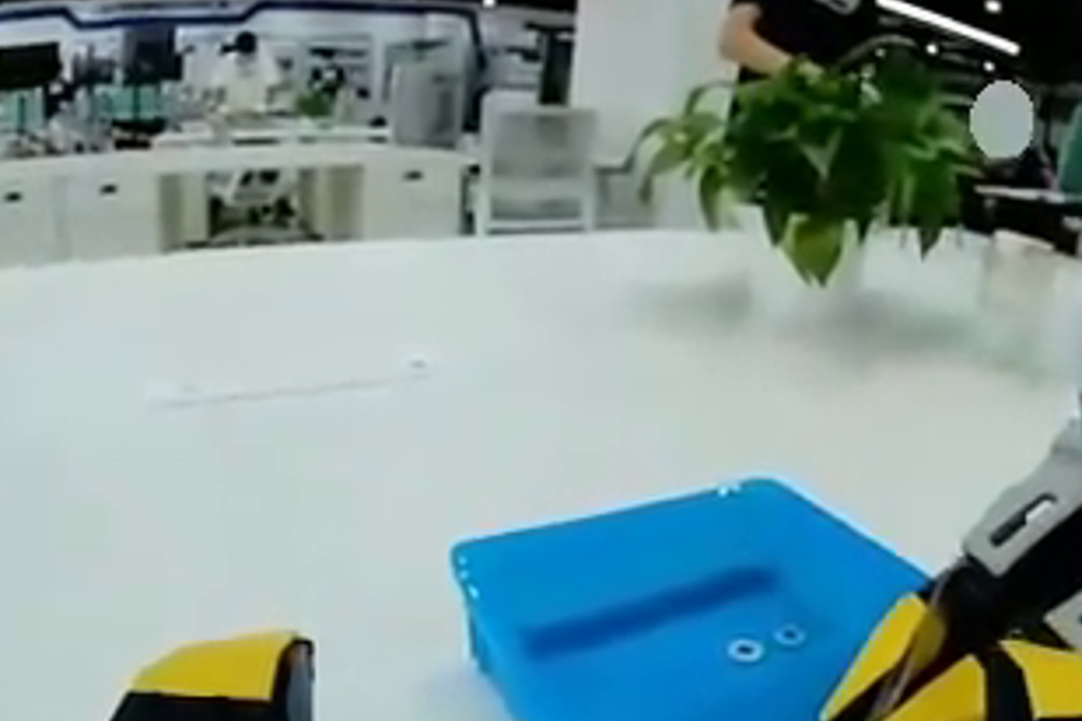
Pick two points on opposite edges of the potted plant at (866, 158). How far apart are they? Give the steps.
Actual size ≈ 31.8 cm
Endpoints: (699, 202), (967, 132)
Apparent size = √((967 − 699)² + (202 − 132)²) = 277 px
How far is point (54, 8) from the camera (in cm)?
388.4
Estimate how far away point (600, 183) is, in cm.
305.8
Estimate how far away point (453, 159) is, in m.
2.741
